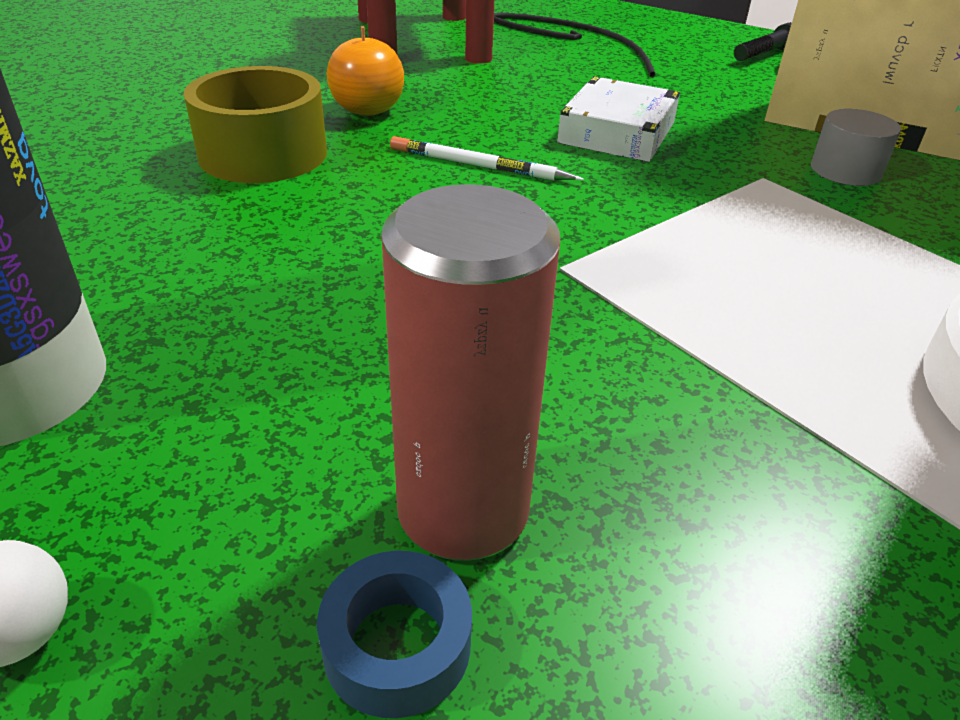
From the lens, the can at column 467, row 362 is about 225 millimeters away.
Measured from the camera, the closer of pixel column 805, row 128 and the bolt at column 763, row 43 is pixel column 805, row 128.
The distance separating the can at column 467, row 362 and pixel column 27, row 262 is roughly 196 millimeters.
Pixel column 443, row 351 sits 224 millimeters from the camera.
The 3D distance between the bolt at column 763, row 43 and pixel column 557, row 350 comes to 519 millimeters.
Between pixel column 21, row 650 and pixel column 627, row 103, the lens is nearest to pixel column 21, row 650.
